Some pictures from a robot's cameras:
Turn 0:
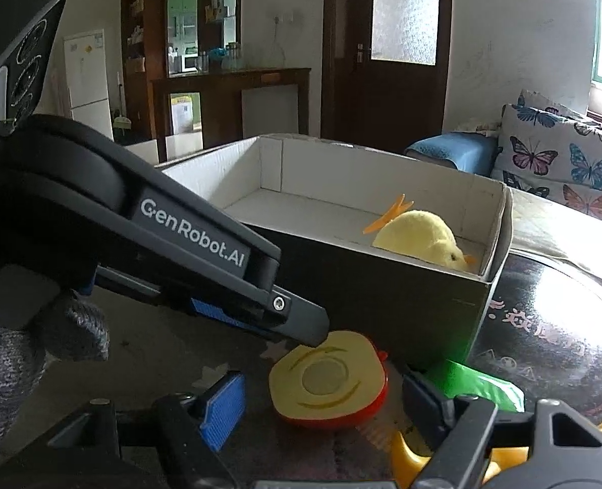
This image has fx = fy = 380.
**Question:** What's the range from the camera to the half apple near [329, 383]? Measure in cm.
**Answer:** approximately 16.7 cm

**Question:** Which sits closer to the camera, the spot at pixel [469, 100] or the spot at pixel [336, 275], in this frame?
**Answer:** the spot at pixel [336, 275]

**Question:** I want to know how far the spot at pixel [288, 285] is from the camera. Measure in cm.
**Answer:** approximately 22.9 cm

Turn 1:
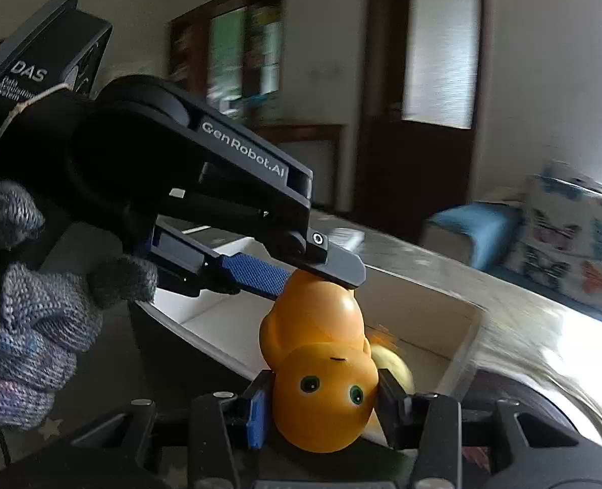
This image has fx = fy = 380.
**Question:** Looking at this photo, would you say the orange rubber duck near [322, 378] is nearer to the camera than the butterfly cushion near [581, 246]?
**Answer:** yes

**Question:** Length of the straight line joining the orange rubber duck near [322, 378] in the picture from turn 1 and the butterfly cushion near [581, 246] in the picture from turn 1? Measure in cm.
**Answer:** approximately 154.6 cm

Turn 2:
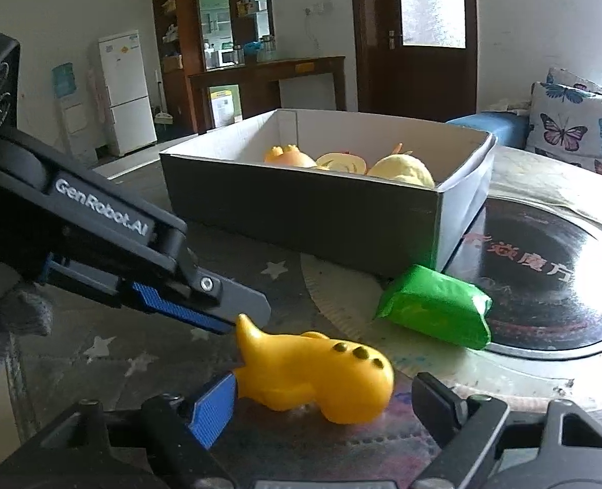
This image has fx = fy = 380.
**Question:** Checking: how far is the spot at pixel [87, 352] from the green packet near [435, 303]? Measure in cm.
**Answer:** approximately 21.9 cm

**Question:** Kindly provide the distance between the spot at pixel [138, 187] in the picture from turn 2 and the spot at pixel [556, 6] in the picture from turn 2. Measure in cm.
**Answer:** approximately 199.7 cm

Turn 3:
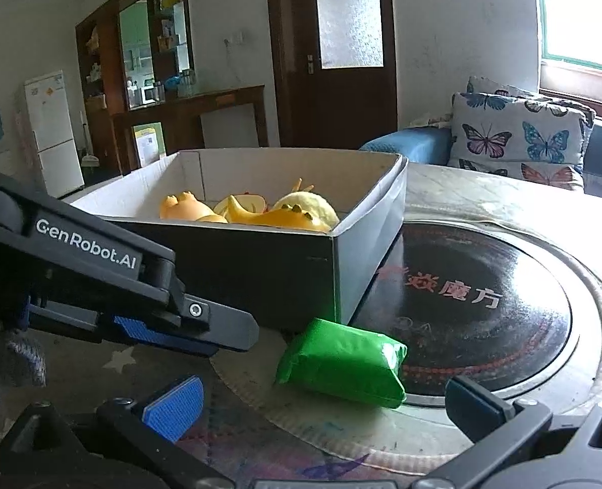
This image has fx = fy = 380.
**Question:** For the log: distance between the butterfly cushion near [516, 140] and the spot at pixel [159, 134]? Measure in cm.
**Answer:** approximately 346.8 cm

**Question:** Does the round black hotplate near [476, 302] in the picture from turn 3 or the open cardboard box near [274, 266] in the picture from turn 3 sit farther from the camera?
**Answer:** the round black hotplate

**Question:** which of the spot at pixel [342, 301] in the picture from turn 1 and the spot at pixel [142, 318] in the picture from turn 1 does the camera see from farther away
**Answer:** the spot at pixel [142, 318] in the picture from turn 1

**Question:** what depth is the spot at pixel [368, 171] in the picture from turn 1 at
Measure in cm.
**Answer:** approximately 255.1 cm

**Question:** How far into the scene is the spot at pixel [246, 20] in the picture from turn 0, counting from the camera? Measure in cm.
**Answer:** approximately 253.0 cm

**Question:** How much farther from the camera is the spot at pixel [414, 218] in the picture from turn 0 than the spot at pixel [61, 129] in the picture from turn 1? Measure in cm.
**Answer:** 14.3 cm

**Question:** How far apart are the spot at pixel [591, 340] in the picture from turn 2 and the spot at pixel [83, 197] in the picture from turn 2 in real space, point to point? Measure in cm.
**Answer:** approximately 26.9 cm

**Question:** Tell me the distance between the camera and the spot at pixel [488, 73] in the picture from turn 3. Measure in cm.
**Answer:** approximately 159.0 cm

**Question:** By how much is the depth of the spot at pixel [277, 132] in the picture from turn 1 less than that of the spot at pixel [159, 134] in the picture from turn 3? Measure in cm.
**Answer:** 144.6 cm

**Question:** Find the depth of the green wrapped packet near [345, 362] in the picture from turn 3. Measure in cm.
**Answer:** approximately 17.0 cm

